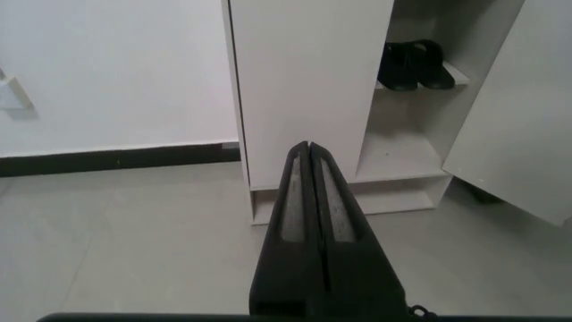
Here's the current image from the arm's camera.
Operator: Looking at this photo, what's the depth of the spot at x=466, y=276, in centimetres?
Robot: That's 70.1 centimetres.
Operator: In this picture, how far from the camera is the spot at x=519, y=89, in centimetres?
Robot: Looks like 54.8 centimetres.
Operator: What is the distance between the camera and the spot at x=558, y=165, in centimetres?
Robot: It's roughly 55.8 centimetres from the lens.
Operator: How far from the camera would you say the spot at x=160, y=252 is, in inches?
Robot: About 29.0 inches from the camera.
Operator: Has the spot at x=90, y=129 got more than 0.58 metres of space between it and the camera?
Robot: Yep
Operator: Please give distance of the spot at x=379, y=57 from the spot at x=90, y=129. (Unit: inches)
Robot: Around 31.6 inches.
